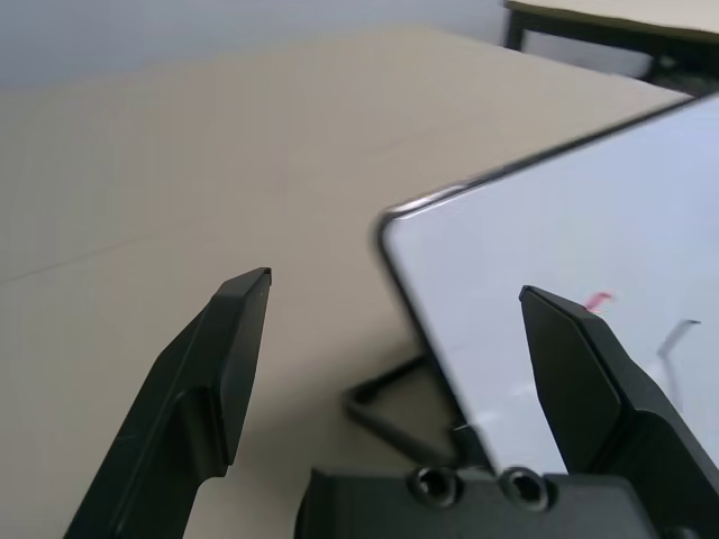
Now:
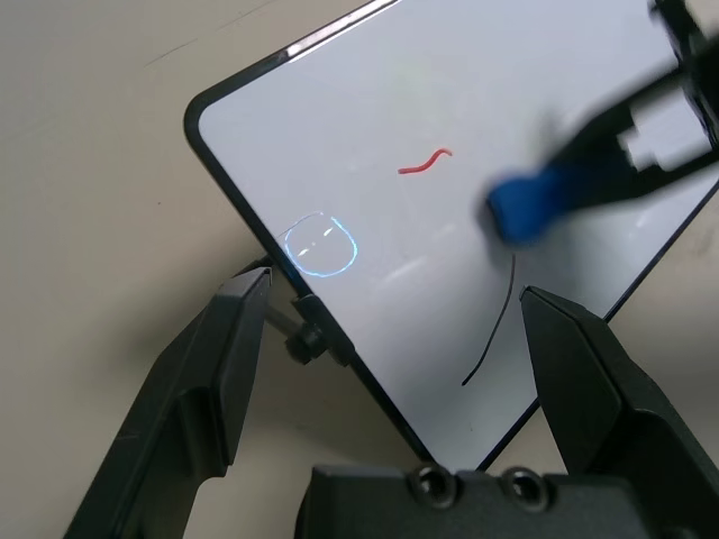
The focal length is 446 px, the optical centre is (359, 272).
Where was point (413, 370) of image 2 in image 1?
hidden
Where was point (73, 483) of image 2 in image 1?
out of view
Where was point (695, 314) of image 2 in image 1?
out of view
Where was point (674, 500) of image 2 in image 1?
on the gripper
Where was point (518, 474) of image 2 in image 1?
on the gripper
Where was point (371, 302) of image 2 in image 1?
hidden
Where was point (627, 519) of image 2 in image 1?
on the gripper
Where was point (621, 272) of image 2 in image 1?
out of view
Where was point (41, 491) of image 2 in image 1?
out of view
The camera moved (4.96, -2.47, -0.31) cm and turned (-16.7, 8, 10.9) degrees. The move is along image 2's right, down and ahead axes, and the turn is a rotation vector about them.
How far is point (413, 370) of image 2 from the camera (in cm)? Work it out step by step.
Match in image 1: hidden, so can't triangulate
Estimated depth ≈ 19.7 cm
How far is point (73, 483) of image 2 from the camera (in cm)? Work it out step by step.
Match in image 1: out of view, so can't triangulate
Estimated depth ≈ 23.0 cm
